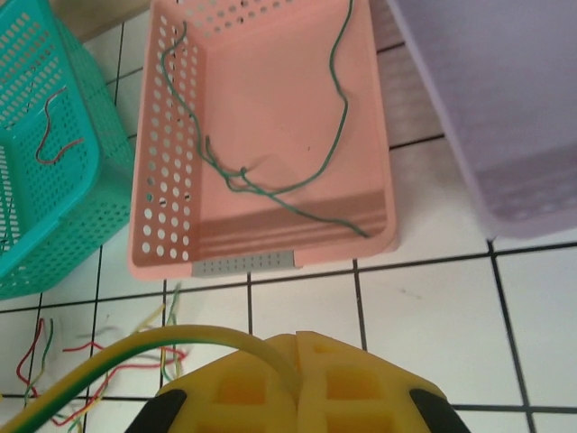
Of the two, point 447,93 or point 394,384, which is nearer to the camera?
point 394,384

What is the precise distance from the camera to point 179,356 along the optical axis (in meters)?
0.338

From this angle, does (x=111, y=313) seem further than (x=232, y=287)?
Yes

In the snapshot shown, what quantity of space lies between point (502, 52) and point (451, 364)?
0.799ft

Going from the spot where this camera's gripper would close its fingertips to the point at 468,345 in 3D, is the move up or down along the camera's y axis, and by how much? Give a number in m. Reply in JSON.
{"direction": "down", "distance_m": 0.052}

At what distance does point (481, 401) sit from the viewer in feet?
0.769

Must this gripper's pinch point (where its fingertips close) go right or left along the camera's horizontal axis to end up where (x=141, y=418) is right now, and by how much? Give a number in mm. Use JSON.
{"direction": "left", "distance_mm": 26}

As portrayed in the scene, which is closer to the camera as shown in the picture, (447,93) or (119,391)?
(447,93)

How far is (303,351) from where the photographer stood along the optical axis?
3.05 inches

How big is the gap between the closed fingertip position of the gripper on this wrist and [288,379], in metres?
0.027

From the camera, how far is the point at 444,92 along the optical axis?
292 millimetres

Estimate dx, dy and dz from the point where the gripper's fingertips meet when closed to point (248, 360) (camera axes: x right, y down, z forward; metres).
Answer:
(-0.010, -0.005, -0.019)

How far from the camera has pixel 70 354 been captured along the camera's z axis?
15.63 inches

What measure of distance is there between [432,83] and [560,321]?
174 millimetres

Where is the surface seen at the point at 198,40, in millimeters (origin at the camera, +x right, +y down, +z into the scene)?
(-101, -204, 400)

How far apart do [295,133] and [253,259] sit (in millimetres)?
155

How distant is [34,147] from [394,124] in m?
0.519

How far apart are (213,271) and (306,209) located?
10.9 cm

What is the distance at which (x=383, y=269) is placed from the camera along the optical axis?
281 mm

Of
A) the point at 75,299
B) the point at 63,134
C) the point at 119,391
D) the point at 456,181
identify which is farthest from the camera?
the point at 63,134

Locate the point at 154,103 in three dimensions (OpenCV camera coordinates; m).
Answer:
(-0.125, -0.109, 0.332)

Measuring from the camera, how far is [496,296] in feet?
0.807

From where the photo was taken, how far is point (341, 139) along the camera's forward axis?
32.1 cm

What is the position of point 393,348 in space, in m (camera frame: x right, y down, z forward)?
(0.079, 0.096, 0.264)

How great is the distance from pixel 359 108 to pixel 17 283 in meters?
0.394

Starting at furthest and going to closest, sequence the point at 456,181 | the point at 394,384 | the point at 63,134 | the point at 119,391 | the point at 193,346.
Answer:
the point at 63,134, the point at 119,391, the point at 193,346, the point at 456,181, the point at 394,384

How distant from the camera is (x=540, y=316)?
0.233 meters
